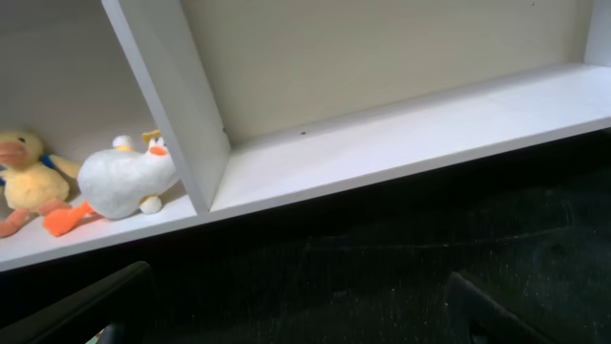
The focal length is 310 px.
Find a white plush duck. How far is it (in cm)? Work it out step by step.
Pixel: (126, 177)
Endpoints: (99, 152), (114, 218)
Span in pixels = √((114 − 99)² + (218 − 152)²) = 68 px
Real span ≈ 7.3 cm
Depth = focal length × real span ÷ span in pixels = 310 × 7.3 ÷ 68 = 33.3 cm
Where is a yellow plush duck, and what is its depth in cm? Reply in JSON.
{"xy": [36, 186], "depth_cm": 39.4}
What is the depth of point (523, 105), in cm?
37.4
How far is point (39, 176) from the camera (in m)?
0.399
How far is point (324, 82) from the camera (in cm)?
46.6
